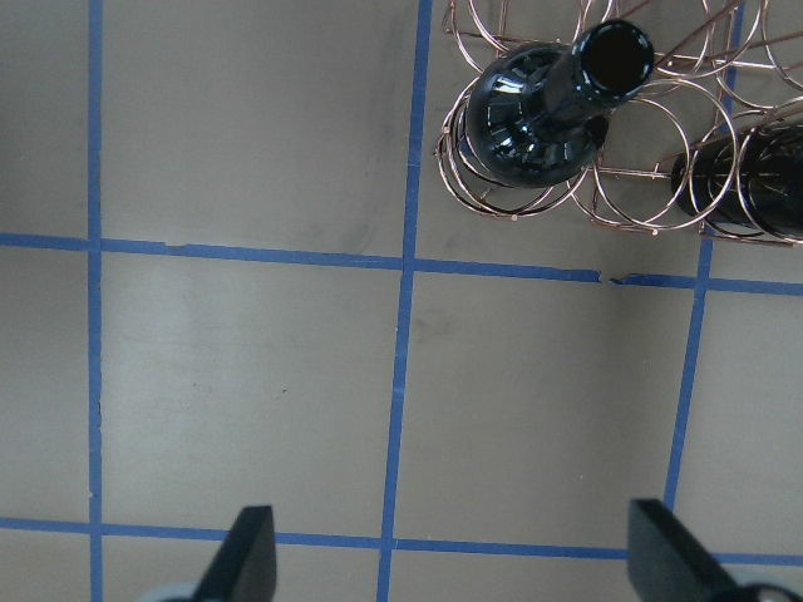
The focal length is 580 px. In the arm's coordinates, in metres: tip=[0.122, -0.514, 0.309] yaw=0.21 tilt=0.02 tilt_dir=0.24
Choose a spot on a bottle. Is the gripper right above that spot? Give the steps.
Bottle: at (542, 100)
Spot straight below the gripper: (413, 338)
Offset right in the image ≈ 0.050 m
Offset up in the image ≈ 0.135 m
Image right, in the arm's axes = (cos(yaw), sin(yaw)) = (cos(0.21), sin(0.21)) = (0.978, 0.208)
Image up, in the arm's axes = (-sin(yaw), cos(yaw)) = (-0.208, 0.978)
Move = offset right × image right + offset up × image up = 0.050 × (0.978, 0.208) + 0.135 × (-0.208, 0.978) = (0.021, 0.142) m
Target = tip + move = (0.122, -0.514) + (0.021, 0.142) = (0.143, -0.372) m
Length of the move = √(0.021² + 0.142²) = 0.144 m
Lined up (within 0.02 m)? 0.144 ≥ 0.02, so no
